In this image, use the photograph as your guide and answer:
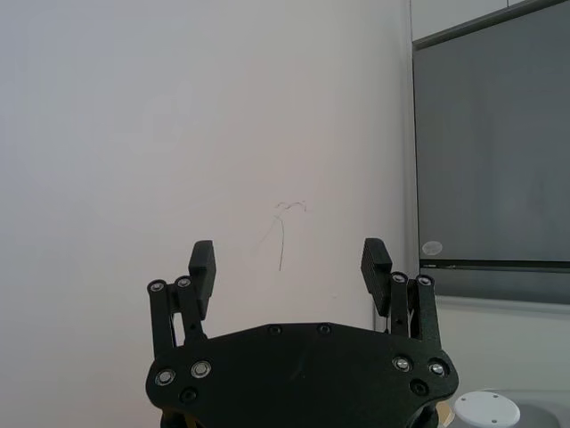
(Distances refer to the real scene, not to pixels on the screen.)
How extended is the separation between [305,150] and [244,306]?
0.370 metres

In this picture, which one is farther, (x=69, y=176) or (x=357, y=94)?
(x=357, y=94)

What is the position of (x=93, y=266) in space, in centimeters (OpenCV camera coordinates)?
(-23.5, 5.9, 42.6)

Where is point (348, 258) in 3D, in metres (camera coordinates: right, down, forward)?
(0.167, 0.106, 0.931)

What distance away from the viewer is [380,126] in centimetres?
112.0

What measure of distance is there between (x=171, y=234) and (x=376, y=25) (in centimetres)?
98.5

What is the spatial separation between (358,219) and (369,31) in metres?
0.586

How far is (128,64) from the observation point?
18.43 inches

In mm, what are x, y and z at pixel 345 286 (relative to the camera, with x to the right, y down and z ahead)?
(154, 177, 909)

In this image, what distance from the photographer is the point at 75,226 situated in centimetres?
41.2

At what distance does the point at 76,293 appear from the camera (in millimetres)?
409

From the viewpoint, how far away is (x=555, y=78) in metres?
1.029

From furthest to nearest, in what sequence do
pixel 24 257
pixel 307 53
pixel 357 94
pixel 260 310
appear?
pixel 357 94 → pixel 307 53 → pixel 260 310 → pixel 24 257

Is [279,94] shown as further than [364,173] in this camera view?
No

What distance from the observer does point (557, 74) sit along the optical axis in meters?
1.026

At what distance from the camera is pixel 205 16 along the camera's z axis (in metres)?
0.573

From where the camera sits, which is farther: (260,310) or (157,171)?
(260,310)

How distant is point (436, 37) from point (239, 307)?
1194mm

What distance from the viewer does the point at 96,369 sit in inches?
16.59

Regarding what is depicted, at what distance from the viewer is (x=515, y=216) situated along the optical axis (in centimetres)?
107.0

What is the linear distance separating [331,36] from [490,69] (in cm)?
59.2

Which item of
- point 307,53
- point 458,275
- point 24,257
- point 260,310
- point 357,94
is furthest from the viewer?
point 458,275

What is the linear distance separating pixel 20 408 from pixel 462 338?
0.927m
